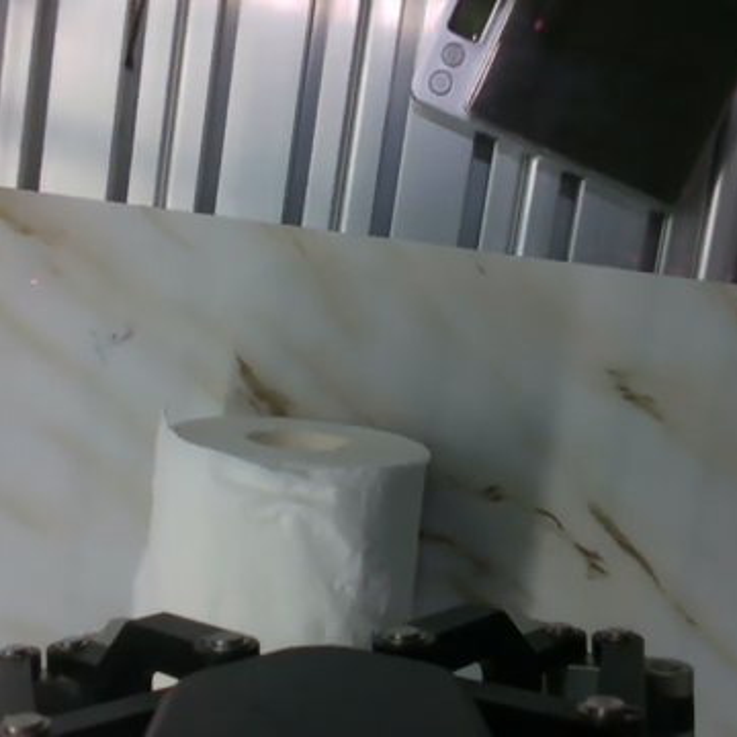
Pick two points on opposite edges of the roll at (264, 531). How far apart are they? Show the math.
Physical size ≈ 10.4 cm
Endpoints: (150, 517), (416, 551)
Apparent size = √((416 − 150)² + (551 − 517)²) = 268 px
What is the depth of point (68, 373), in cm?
42.2
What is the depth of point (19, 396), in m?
0.424
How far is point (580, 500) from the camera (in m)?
0.417
